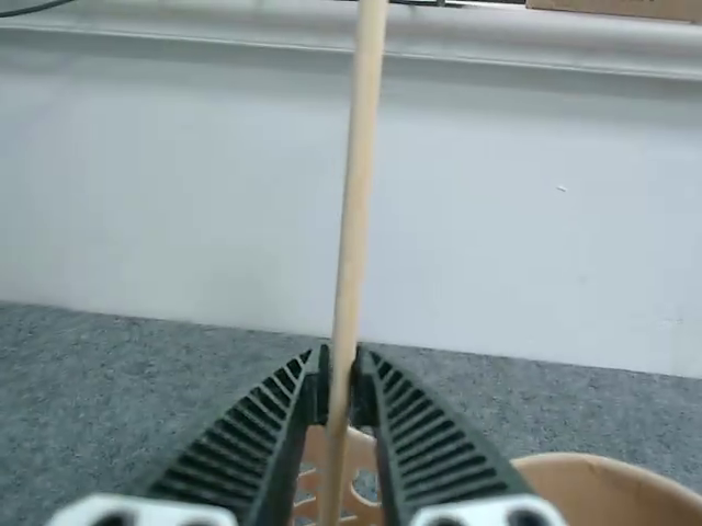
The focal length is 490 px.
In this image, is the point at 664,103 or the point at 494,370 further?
the point at 494,370

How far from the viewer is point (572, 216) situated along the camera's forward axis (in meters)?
0.367

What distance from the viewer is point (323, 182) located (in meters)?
0.375

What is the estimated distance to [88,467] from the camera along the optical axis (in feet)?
0.996

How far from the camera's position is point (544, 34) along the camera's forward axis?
312 millimetres

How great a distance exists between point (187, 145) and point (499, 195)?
0.236 m

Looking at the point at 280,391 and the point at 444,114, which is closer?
the point at 280,391

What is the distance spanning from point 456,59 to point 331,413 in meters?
0.270

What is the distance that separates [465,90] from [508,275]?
0.150 metres

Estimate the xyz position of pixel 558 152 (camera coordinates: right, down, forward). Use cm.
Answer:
(13.6, -7.7, 34.6)

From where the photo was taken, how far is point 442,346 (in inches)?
17.27

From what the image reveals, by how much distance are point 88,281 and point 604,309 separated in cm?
44.7

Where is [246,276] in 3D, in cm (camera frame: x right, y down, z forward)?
(-10.2, 1.1, 42.7)

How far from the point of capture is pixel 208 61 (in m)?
0.341

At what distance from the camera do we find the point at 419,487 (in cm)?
8.1

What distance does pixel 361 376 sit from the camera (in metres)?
0.115
